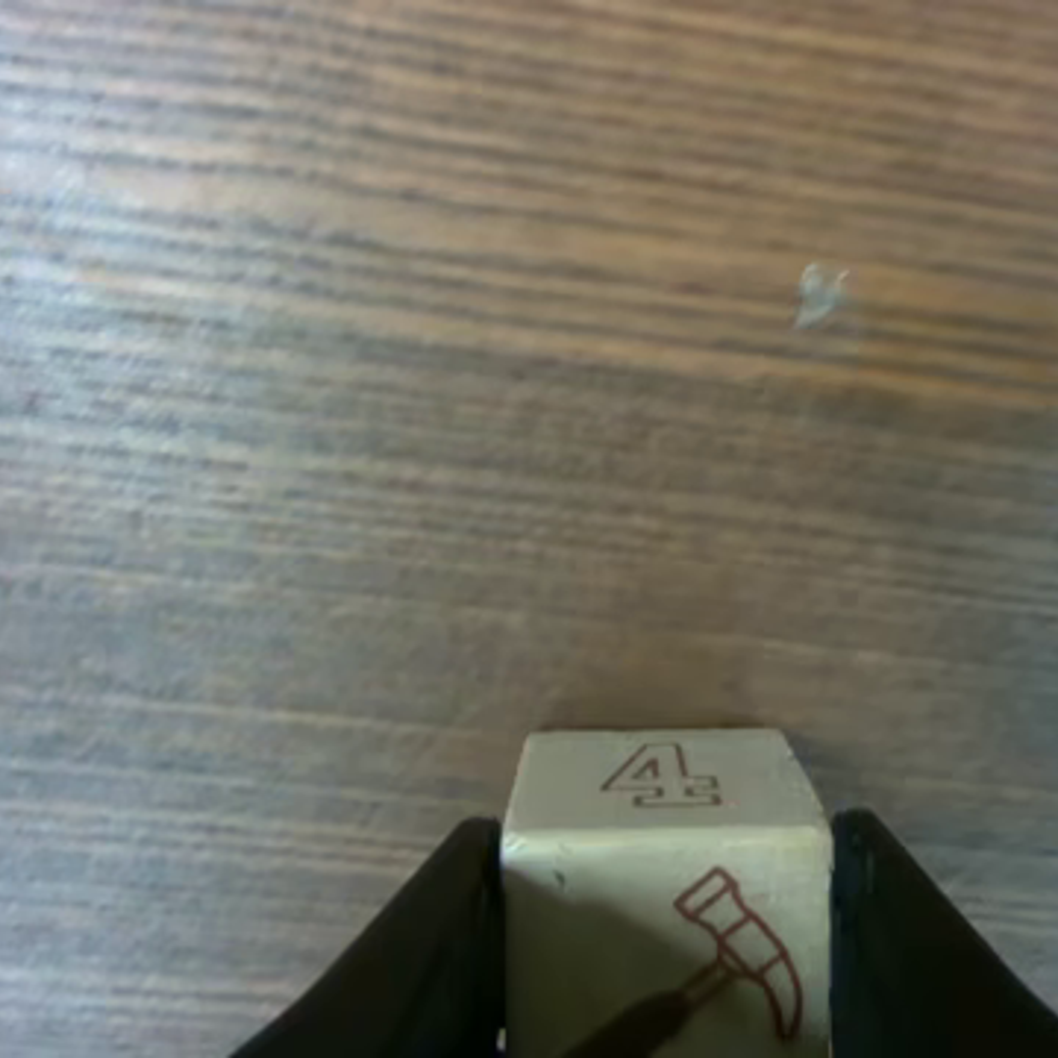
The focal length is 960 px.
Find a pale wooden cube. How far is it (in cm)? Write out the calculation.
Position in the image: (665, 839)
Opposite edges: (506, 893), (827, 893)
Apparent span = 827 − 506 = 321 px
Actual span ≈ 2.8 cm
Distance = focal length × actual span / apparent span = 960 × 2.8 / 321 = 8.4 cm
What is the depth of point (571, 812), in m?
0.09
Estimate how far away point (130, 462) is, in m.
0.11
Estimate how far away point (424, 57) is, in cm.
10.6
